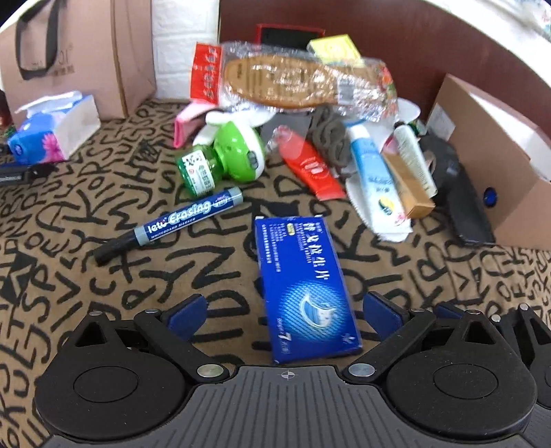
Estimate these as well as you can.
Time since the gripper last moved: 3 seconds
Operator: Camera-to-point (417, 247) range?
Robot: 0.227 meters.
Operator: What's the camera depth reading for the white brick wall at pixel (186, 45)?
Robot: 0.326 meters.
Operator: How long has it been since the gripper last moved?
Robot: It has been 3 seconds since the gripper last moved.
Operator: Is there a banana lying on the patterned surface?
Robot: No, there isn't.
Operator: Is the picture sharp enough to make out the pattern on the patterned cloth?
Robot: Yes, the picture is sharp enough to show the dark spotted pattern clearly.
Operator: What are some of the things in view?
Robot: A blue box-like object, a blue and black stick-like item, a green item, a cardboard box, a clear plastic package and black gripper parts
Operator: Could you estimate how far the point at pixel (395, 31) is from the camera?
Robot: 0.281 meters.
